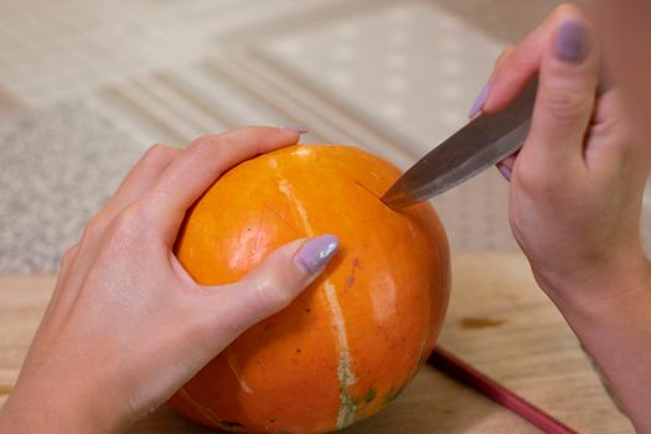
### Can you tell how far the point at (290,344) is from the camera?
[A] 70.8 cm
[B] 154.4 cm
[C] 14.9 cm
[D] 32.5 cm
A

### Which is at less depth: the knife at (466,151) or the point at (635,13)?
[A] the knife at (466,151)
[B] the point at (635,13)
B

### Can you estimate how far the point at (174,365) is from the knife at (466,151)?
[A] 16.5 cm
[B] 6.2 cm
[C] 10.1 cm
A

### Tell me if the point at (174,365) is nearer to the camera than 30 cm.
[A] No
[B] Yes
A

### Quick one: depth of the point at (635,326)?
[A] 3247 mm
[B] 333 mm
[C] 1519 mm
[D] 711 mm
D

